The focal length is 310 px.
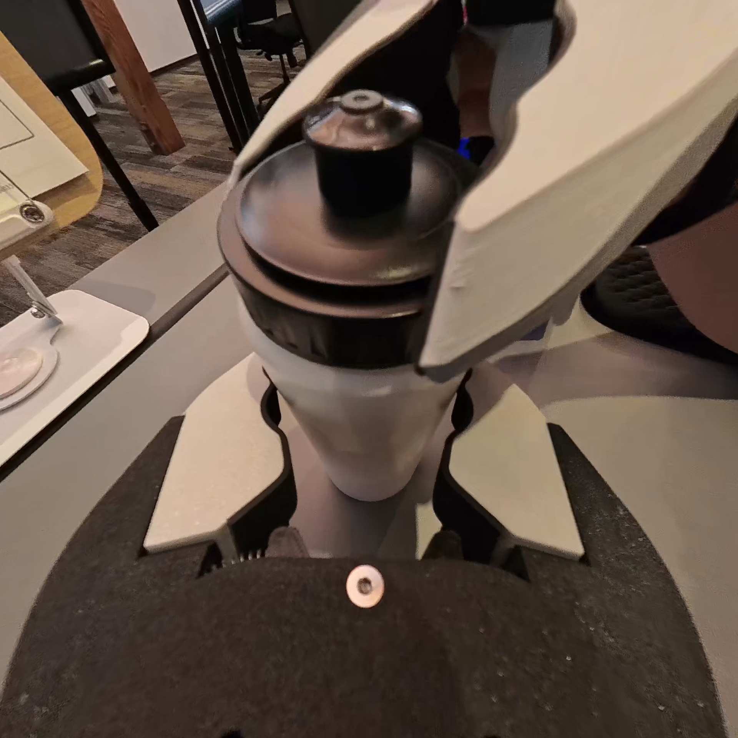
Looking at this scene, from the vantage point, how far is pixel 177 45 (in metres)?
3.832

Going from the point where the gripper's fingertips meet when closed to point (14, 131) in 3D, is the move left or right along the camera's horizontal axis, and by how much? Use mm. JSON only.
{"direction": "left", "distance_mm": 241}

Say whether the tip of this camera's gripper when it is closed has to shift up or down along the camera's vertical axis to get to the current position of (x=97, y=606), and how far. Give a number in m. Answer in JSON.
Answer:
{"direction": "down", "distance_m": 0.046}

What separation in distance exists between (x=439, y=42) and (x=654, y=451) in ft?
0.957

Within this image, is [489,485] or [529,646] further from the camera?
[489,485]

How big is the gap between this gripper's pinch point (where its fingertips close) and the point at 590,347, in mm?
258

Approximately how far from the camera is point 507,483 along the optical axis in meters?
0.071

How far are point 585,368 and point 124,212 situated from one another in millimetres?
2593

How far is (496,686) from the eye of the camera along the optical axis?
4.0cm

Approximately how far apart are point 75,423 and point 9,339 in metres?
0.155

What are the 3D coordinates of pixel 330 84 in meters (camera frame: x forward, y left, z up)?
(0.081, 0.010, 0.074)

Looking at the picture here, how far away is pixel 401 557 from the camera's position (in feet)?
0.674

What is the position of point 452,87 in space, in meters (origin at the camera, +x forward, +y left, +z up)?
(0.104, -0.028, 0.095)

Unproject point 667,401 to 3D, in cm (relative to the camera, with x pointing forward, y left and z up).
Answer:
(25.7, -24.8, -2.7)

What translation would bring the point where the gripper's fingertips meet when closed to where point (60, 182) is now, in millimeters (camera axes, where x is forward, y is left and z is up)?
(86, 228, 131)

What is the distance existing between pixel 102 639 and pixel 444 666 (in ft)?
0.165

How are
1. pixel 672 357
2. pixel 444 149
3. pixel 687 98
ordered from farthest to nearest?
pixel 672 357, pixel 444 149, pixel 687 98

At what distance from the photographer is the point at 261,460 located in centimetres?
7.5

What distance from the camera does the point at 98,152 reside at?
0.660m

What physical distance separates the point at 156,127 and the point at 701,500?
3.299 meters

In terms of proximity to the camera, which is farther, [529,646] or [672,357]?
[672,357]

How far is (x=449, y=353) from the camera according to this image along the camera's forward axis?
0.047m

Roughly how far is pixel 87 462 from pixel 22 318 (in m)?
0.228

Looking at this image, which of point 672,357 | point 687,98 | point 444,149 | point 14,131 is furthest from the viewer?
point 672,357

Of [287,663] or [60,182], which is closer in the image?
[287,663]

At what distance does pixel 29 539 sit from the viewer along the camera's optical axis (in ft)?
0.735

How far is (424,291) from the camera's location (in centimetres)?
5.3
